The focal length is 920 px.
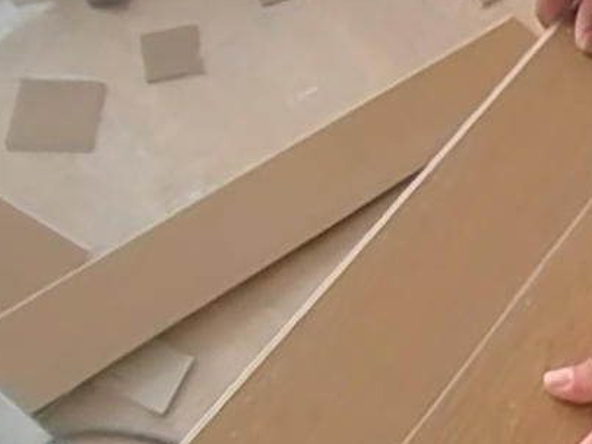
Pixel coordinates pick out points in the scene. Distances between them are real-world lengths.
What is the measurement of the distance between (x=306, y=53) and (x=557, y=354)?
1.935 feet

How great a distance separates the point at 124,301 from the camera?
89.0cm

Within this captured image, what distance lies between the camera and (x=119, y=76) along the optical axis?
1.060 metres

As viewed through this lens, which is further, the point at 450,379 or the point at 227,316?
the point at 227,316

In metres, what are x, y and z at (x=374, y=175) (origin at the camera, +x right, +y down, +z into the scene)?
(0.086, -0.050, 1.000)

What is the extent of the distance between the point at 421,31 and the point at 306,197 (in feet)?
0.845

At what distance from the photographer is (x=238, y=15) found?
108.4 cm

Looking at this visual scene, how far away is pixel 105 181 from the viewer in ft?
3.190

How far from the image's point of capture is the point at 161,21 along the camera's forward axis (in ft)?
3.512

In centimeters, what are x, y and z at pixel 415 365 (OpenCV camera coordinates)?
(7.4, 8.9, 56.5)

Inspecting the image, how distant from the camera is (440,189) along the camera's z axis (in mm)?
620

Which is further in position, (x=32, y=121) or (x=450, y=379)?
(x=32, y=121)

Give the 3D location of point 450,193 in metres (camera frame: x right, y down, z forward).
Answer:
(0.104, -0.019, 0.616)

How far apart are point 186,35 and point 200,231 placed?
10.48 inches

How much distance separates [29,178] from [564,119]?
56.9 cm

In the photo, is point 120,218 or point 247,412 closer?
point 247,412

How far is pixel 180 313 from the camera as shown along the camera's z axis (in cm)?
89.7

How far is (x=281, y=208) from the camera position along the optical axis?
960 millimetres

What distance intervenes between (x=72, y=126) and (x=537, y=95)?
0.554 metres

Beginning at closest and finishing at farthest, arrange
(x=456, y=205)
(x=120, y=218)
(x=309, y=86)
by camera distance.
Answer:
1. (x=456, y=205)
2. (x=120, y=218)
3. (x=309, y=86)

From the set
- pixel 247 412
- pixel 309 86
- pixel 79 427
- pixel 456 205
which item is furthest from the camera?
pixel 309 86

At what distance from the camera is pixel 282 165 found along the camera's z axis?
0.969 meters

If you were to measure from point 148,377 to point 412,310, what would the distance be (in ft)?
1.191
